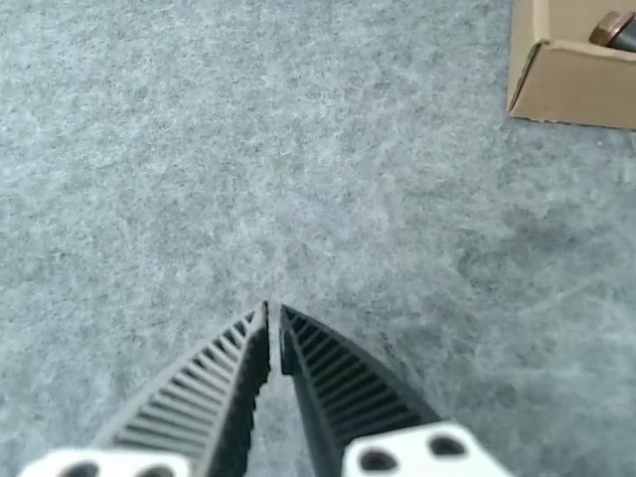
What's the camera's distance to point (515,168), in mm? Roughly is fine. approx. 187 mm
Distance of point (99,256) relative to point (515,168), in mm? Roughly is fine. approx. 180 mm
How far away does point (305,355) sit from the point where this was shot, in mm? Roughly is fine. approx. 103 mm
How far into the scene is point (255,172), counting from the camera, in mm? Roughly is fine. approx. 202 mm
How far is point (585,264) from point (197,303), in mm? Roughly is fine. approx. 149 mm
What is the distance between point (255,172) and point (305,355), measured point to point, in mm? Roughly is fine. approx. 117 mm
